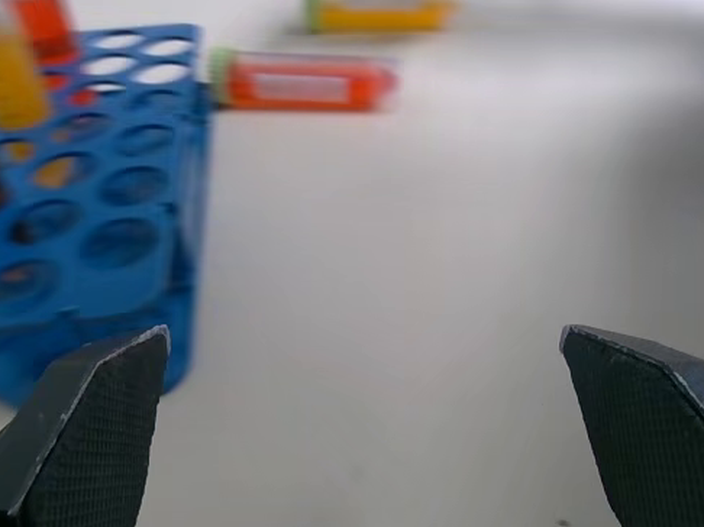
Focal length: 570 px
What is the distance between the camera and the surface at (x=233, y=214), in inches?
11.2 in
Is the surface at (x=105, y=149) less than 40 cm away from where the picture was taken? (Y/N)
Y
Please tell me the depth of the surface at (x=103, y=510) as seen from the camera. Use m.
0.069 m
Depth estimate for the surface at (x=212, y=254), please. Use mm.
263 mm
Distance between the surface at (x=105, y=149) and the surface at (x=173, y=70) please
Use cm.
10.9 cm
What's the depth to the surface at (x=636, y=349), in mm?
83 mm
